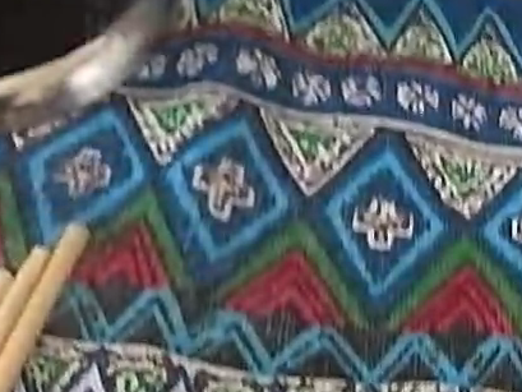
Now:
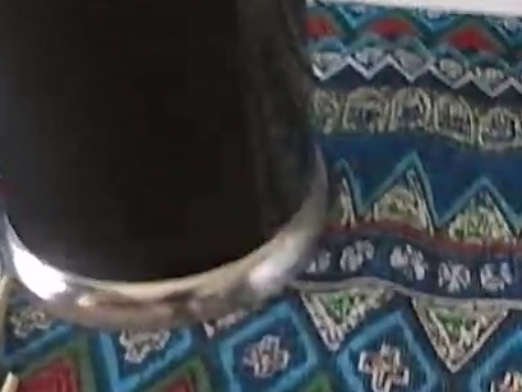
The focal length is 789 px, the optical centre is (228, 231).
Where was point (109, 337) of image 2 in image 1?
out of view
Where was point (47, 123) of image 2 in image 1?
out of view
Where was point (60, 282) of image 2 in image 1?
out of view
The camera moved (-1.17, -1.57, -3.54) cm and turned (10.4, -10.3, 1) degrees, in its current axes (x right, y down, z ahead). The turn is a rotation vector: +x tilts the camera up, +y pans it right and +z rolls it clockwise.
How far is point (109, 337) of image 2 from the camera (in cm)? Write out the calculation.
Same point in image 1: out of view, so can't triangulate
Depth by eye ≈ 23.4 cm
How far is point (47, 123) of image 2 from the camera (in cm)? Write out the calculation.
Same point in image 1: out of view, so can't triangulate
Depth by eye ≈ 20.2 cm
